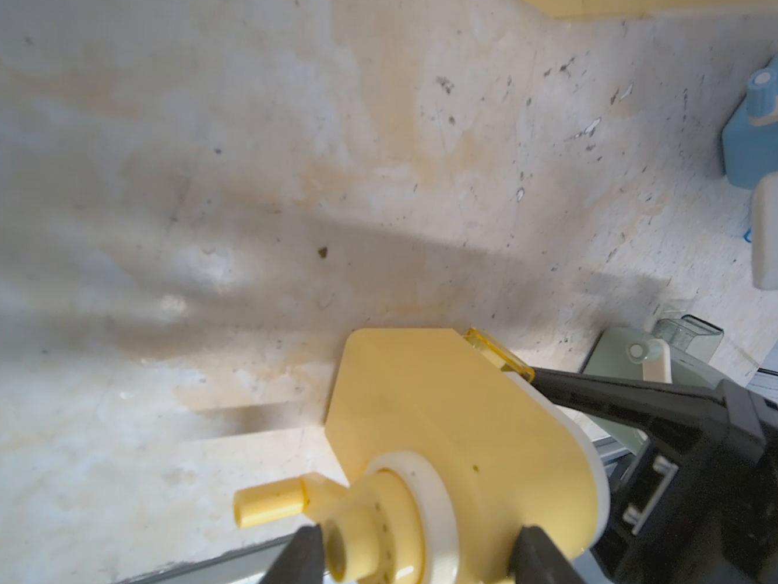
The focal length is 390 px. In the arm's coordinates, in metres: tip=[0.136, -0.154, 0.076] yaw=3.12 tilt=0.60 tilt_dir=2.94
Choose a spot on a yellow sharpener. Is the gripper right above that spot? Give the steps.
Yellow sharpener: at (440, 418)
Where the gripper would land: (401, 528)
Offset right in the image ≈ 0.021 m
Offset up in the image ≈ 0.012 m
Image right, in the arm's axes = (cos(yaw), sin(yaw)) = (cos(3.12), sin(3.12)) = (-1.000, 0.022)
Image up, in the arm's axes = (-sin(yaw), cos(yaw)) = (-0.022, -1.000)
Move = offset right * image right + offset up * image up = 0.021 * (-1.000, 0.022) + 0.012 * (-0.022, -1.000) = (-0.021, -0.012) m
New position = tip + move = (0.136, -0.154) + (-0.021, -0.012) = (0.115, -0.166) m
Length of the move = sqrt((-0.021)^2 + (-0.012)^2) = 0.024 m
Lined up (within 0.02 m)? 0.024 >= 0.02, so no
